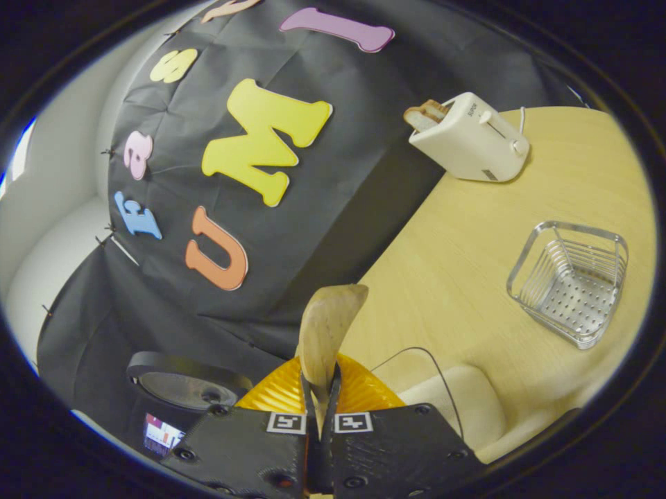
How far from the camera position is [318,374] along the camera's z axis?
0.096m

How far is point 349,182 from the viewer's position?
580 mm

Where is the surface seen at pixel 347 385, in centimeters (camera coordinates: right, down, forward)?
(0.8, 7.4, 9.2)

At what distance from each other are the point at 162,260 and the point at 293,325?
0.719 meters

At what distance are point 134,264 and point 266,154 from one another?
1.043 m

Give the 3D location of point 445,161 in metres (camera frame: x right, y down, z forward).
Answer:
(0.250, -0.226, 0.431)

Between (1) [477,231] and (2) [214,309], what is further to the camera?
(2) [214,309]

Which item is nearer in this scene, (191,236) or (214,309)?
(191,236)

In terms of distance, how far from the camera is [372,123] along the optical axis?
1.571 feet

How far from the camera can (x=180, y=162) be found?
0.597m

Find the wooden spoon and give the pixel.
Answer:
(326, 326)

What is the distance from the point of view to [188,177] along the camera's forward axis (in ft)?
2.056

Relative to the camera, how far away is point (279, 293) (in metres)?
0.825

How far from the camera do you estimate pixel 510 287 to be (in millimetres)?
235

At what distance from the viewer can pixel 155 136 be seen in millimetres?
539

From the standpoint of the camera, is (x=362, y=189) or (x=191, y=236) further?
(x=191, y=236)

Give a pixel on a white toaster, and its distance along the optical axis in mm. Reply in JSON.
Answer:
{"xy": [473, 138], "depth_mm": 289}

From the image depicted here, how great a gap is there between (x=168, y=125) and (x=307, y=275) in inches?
31.72

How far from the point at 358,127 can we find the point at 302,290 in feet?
2.058
